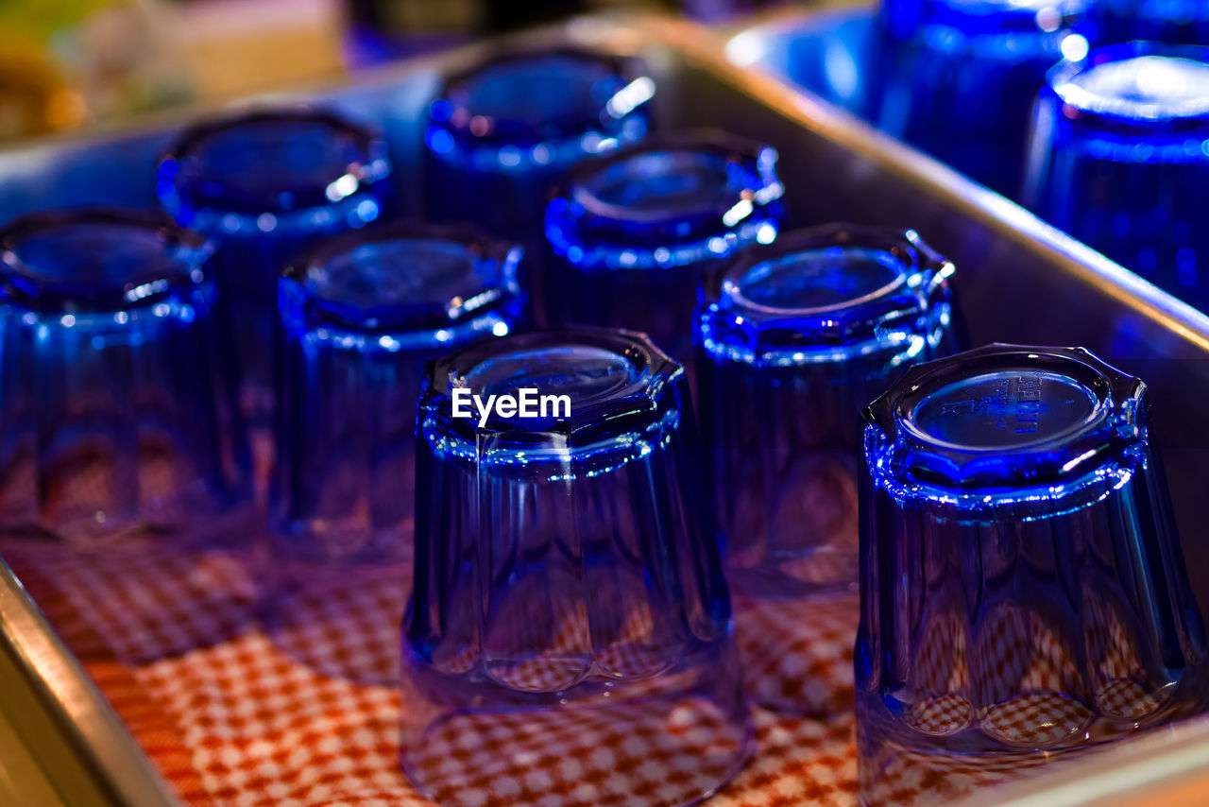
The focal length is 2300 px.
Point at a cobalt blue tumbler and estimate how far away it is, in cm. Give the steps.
Location: (364, 423)
Opposite edges: (314, 667), (411, 228)
Size in the image = √((411 - 314)² + (667 - 228)²) = 450 px
Actual size ≈ 10.0 cm
Depth = focal length × actual size / size in the image = 2300 × 10.0 / 450 = 51.1 cm
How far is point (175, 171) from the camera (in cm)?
58.9
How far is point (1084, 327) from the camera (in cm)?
48.7
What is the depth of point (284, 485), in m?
0.528
